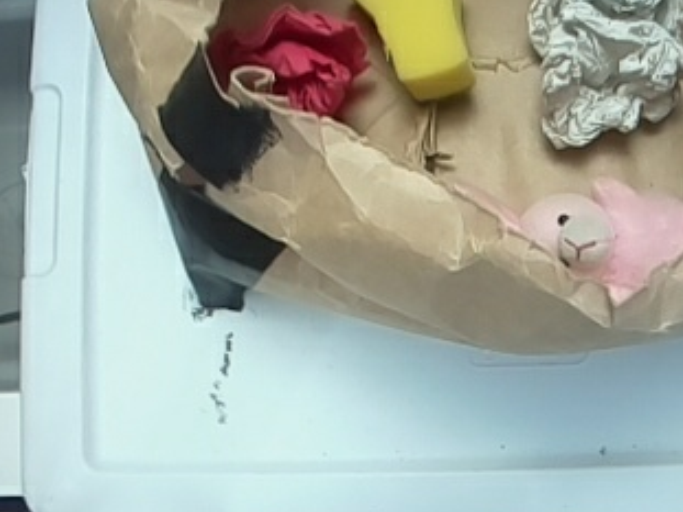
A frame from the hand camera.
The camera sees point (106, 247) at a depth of 306 millimetres.
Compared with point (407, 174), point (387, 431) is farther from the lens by 104 millimetres.
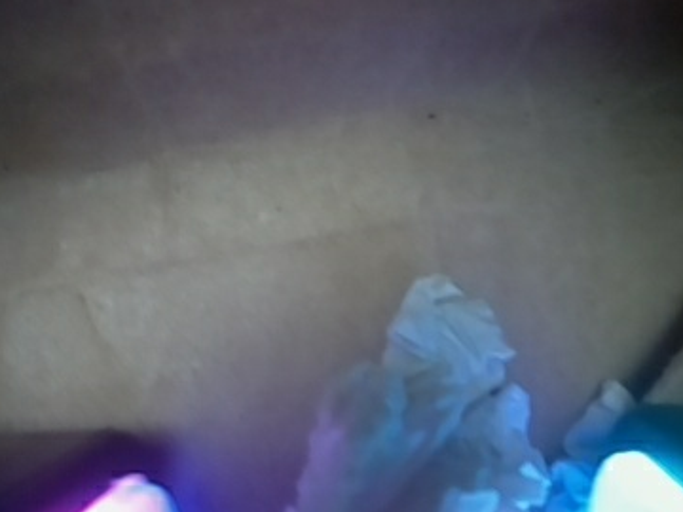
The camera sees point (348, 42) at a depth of 70 millimetres.
